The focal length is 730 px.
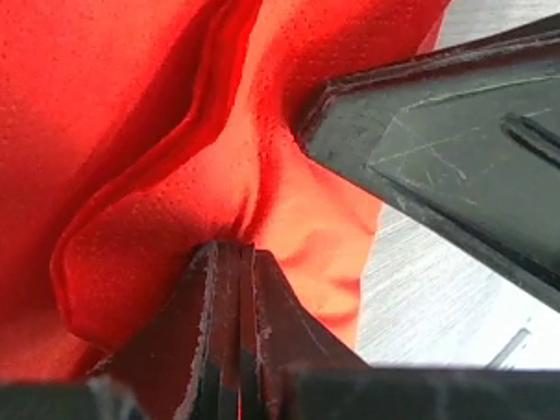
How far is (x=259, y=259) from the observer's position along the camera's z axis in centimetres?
12.8

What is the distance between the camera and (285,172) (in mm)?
146

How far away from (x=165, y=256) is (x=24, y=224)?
0.101 ft

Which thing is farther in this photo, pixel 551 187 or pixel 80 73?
pixel 551 187

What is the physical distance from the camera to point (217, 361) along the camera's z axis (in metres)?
0.084

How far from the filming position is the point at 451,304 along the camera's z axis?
1.270ft

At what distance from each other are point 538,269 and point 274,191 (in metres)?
0.053

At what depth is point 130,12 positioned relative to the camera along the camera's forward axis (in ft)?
0.326

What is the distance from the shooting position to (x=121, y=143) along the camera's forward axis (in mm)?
111

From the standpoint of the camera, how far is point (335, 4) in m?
0.130

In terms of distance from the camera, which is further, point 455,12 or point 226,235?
point 455,12

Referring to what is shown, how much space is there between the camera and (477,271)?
398 millimetres

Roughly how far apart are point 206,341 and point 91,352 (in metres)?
0.052

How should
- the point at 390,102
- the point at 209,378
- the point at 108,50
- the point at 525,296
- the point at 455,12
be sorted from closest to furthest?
the point at 209,378 < the point at 108,50 < the point at 390,102 < the point at 455,12 < the point at 525,296

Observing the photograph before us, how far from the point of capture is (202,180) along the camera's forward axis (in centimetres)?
12.4

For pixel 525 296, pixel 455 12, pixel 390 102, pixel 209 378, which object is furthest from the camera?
pixel 525 296

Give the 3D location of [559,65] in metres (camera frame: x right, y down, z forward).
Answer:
(0.047, -0.025, 0.124)

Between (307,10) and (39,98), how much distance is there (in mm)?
52

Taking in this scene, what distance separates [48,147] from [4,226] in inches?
0.51

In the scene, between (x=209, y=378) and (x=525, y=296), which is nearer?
(x=209, y=378)

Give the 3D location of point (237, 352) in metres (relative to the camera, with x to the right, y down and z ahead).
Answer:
(-0.005, 0.017, 0.088)

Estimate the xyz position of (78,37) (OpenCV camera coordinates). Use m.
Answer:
(-0.027, -0.023, 0.094)

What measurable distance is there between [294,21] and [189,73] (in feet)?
0.073
